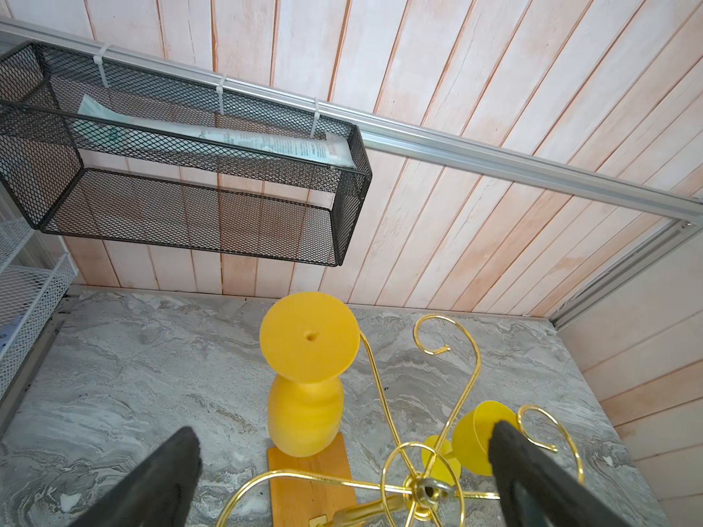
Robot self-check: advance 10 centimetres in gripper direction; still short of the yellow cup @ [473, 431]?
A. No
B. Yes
B. Yes

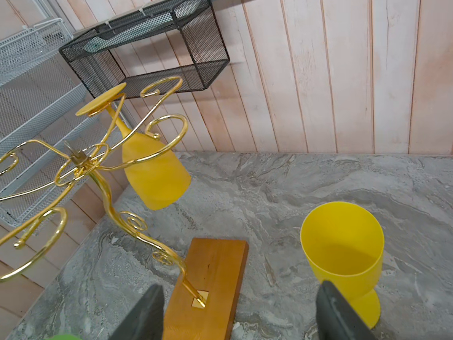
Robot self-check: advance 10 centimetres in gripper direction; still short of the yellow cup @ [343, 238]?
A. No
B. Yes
B. Yes

